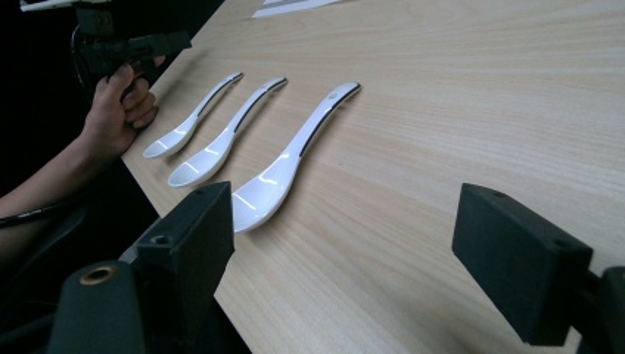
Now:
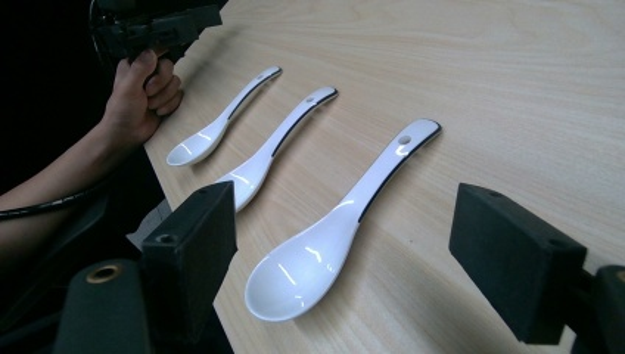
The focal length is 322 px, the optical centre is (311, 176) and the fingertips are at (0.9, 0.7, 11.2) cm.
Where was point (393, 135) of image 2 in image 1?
[326, 99]
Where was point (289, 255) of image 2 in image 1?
[248, 190]
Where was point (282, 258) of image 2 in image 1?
[242, 193]
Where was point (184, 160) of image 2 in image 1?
[159, 151]
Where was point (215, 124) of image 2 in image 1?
[187, 122]
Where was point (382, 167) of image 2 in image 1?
[314, 119]
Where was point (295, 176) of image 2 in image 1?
[254, 145]
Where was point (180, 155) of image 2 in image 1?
[156, 149]
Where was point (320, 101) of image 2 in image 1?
[271, 87]
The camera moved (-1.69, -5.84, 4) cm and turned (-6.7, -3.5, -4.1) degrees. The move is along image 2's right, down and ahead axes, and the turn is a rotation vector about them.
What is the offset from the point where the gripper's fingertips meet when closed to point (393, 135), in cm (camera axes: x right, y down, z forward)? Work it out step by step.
Same point in image 1: (326, 99)
Lens distortion: small
Without the rotation = (326, 99) rotated by (6.7, 3.5, 4.1) degrees = (354, 59)
Shift in y = 59 - 135 = -76 px
Pixels from centre = 59 - 176 = -117 px
Depth = (focal length · move down - pixels from centre · move ahead) / shift = (322 · (-5.84) - (-117) · 4) / (-76) = (-1880.48 - (-468)) / (-76) = -1412.48 / (-76) = 18.6 cm
Right of the camera = (x - centre x) · depth / focal length = (393 - 311) · 18.6 / 322 = 4.7 cm
Down from the camera = (y - centre y) · depth / focal length = (135 - 176) · 18.6 / 322 = -2.4 cm
Offset = (right, down, depth) - fingertips = (4.7, -2.4, 18.6) - (0.9, 0.7, 11.2) = (3.8, -3.1, 7.4) cm
Between the fingers? no
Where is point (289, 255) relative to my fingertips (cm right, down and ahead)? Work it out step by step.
Same point in image 1: (248, 190)
Lens distortion: small
Without the rotation = (248, 190) rotated by (6.7, 3.5, 4.1) degrees = (269, 149)
Shift in y = 149 - 255 = -106 px
Pixels from centre = 149 - 176 = -27 px
Depth = (focal length · move down - pixels from centre · move ahead) / shift = (322 · (-5.84) - (-27) · 4) / (-106) = (-1880.48 - (-108)) / (-106) = -1772.48 / (-106) = 16.7 cm
Right of the camera = (x - centre x) · depth / focal length = (289 - 311) · 16.7 / 322 = -1.1 cm
Down from the camera = (y - centre y) · depth / focal length = (255 - 176) · 16.7 / 322 = 4.1 cm
Offset = (right, down, depth) - fingertips = (-1.1, 4.1, 16.7) - (0.9, 0.7, 11.2) = (-2.0, 3.4, 5.5) cm
Between the fingers? no
